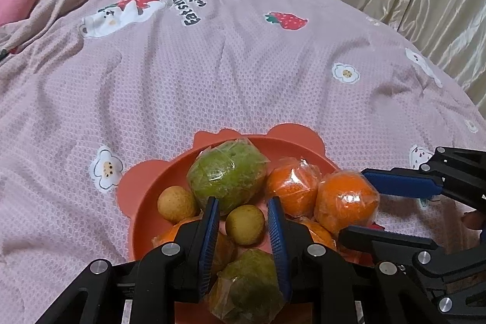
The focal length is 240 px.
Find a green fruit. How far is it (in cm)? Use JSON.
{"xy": [228, 172], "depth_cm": 14.2}
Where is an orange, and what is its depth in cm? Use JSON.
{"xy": [347, 200], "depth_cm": 12.4}
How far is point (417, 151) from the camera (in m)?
0.20
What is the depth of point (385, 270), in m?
0.06
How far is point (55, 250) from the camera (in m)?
0.11
